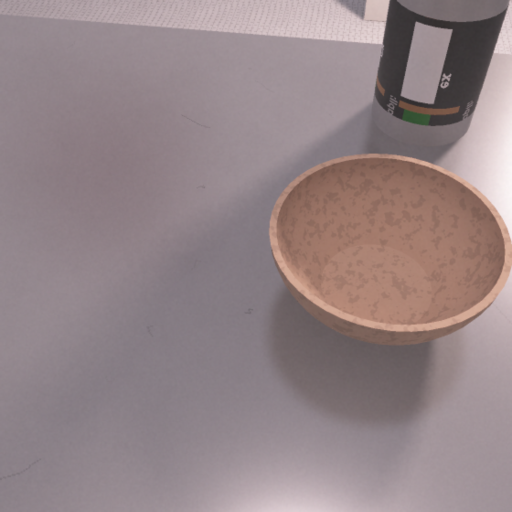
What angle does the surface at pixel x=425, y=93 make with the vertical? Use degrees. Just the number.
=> 0
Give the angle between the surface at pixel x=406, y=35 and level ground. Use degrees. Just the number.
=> 90
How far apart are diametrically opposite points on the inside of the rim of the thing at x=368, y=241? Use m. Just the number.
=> 0.096
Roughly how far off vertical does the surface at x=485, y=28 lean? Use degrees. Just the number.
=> 0
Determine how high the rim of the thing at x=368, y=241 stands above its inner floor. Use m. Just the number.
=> 0.038
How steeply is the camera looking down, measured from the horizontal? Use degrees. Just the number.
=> 49
